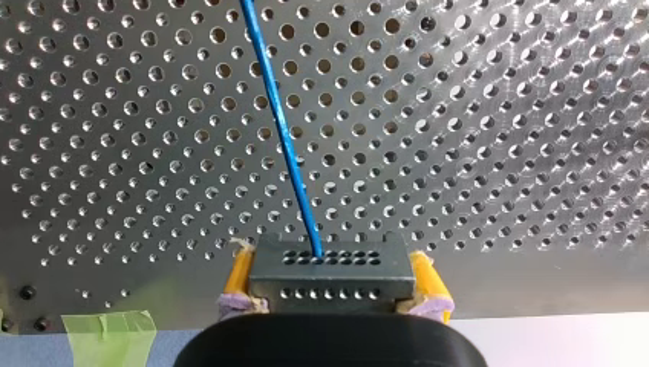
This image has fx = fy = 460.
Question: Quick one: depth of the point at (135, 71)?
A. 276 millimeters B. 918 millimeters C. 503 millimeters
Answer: A

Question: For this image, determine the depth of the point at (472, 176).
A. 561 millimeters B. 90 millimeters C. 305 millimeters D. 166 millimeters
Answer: C

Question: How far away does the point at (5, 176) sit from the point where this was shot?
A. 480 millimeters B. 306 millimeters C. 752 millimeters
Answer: B

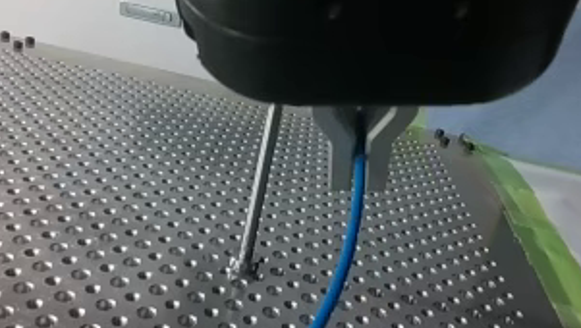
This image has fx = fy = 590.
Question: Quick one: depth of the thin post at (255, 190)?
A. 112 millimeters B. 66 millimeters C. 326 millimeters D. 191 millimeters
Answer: C

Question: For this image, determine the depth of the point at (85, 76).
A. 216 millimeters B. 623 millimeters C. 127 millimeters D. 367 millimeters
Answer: B

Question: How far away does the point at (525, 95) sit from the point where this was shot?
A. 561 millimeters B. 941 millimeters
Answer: B

